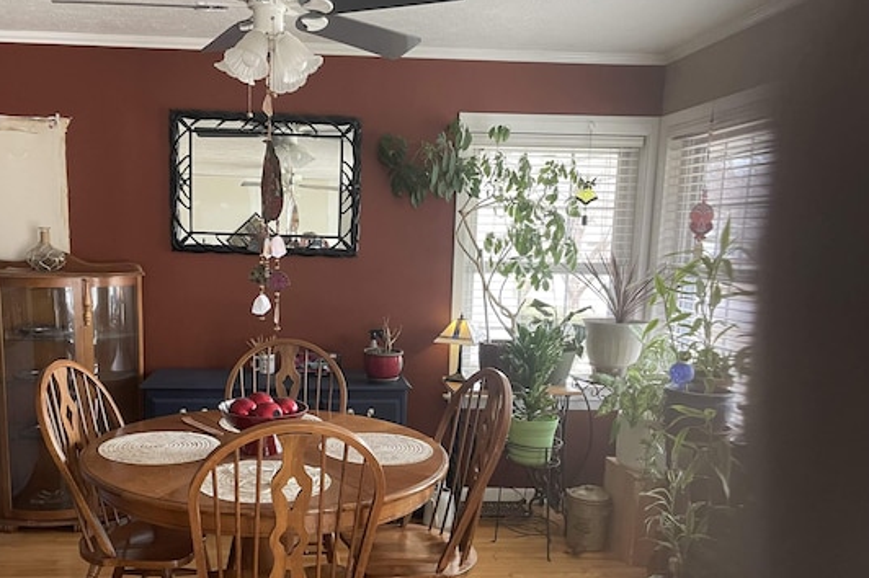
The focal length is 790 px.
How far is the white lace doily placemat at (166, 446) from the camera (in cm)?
234.8
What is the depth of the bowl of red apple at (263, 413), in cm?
222.1
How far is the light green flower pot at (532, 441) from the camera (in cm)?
335.0
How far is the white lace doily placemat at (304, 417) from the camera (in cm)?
229.5
